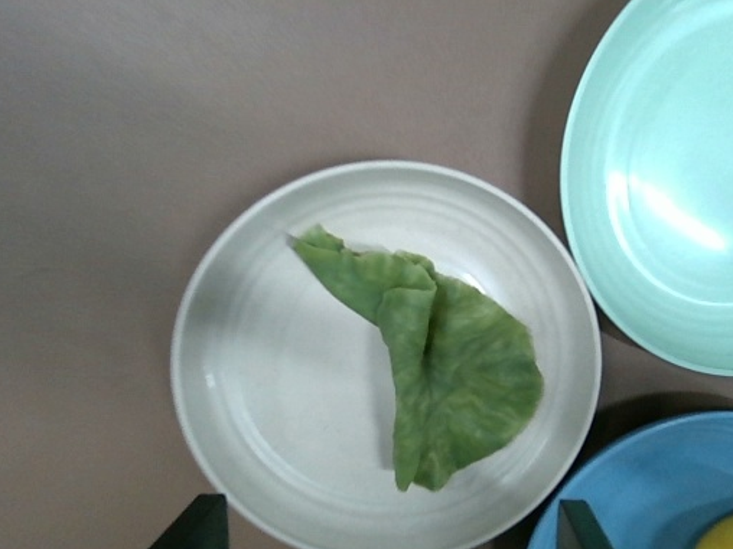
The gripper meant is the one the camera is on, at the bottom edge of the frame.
To reach the blue plate at 688,470, the hand has to go right.
For alignment with the wrinkled green lettuce leaf, the direction of travel is right.
In the pointing direction, the distance still to close between the jaws and the wrinkled green lettuce leaf is 11.3 cm.
